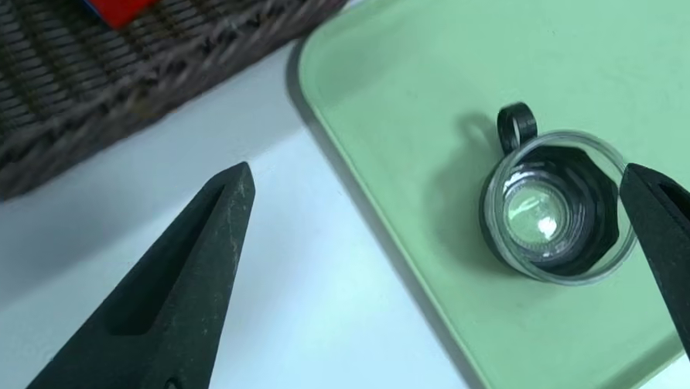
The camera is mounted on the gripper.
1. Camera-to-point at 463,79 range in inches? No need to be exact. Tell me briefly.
The scene depth at the point at 463,79 is 12 in.
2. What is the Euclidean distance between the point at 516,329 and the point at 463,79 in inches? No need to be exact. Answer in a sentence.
The actual distance between the point at 516,329 and the point at 463,79 is close to 6 in.
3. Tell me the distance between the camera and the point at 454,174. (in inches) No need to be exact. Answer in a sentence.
Along the camera's viewing axis, the point at 454,174 is 11 in out.
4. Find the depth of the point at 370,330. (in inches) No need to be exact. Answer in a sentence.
The point at 370,330 lies at roughly 11 in from the camera.
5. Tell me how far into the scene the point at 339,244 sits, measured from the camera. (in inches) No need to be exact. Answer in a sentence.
Measured from the camera, the point at 339,244 is 11 in away.
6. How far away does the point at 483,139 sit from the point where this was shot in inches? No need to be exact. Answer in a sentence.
From the lens, the point at 483,139 is about 11 in away.
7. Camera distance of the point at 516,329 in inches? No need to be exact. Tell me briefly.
The depth of the point at 516,329 is 11 in.
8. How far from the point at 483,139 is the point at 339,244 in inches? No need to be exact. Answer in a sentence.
Taking depth into account, the point at 339,244 and the point at 483,139 are 4 in apart.
